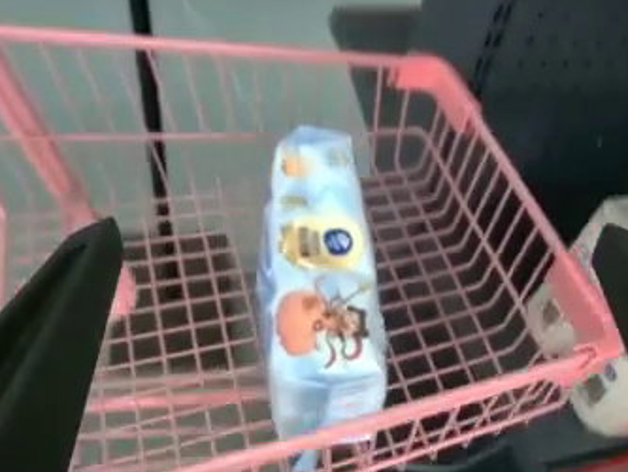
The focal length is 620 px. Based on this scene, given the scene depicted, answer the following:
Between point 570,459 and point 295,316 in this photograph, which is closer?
point 295,316

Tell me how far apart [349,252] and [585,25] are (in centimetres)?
30.8

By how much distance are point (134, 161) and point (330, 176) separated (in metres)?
1.011

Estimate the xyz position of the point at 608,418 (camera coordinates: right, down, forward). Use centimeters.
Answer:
(25.0, 15.6, 52.1)

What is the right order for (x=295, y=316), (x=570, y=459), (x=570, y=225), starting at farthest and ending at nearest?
1. (x=570, y=225)
2. (x=570, y=459)
3. (x=295, y=316)

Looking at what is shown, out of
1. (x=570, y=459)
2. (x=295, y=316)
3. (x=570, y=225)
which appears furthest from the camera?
(x=570, y=225)

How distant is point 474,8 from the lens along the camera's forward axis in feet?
1.695

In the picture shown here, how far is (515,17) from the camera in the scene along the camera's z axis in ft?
1.665

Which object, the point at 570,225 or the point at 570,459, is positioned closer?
the point at 570,459

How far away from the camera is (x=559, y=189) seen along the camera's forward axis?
70.6cm

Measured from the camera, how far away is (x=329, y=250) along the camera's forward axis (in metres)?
0.407

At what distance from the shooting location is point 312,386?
351 millimetres

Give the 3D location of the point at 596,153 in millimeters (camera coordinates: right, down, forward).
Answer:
(305, -88, 678)

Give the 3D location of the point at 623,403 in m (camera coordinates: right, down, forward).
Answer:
(0.254, 0.138, 0.503)

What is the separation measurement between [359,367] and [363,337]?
19 millimetres

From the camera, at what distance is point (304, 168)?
0.458m

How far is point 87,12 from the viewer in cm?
174.6

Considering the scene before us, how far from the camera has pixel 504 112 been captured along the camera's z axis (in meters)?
0.590

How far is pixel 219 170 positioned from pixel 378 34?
59.1cm

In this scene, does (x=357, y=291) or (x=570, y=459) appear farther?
(x=570, y=459)

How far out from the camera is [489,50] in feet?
1.730

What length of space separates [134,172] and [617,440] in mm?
1081

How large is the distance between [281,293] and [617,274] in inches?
11.24
